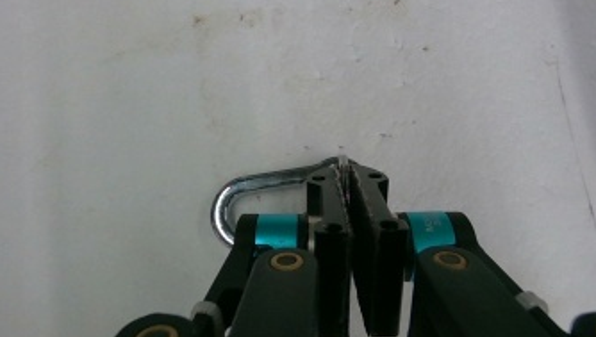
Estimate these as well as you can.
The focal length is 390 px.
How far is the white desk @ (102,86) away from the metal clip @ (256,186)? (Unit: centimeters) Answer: About 6.1 centimeters, straight-line.
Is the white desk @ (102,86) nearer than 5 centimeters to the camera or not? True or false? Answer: false
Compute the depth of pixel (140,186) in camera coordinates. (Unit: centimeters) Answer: It's 12.2 centimeters away.
